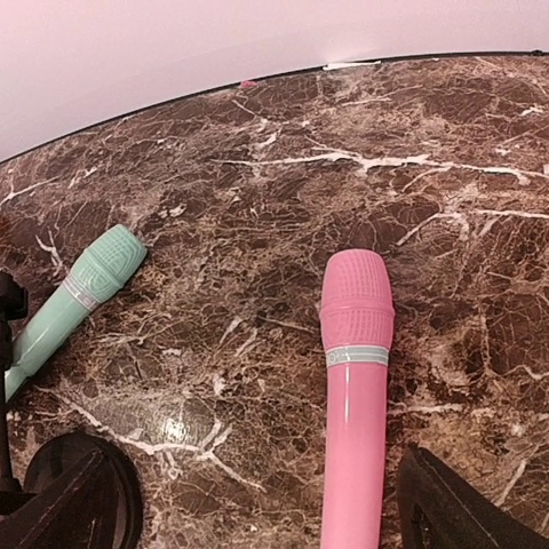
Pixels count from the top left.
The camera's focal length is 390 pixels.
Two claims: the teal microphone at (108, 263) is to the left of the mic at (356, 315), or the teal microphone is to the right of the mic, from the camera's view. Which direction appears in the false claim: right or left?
right
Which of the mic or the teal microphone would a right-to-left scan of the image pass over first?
the mic
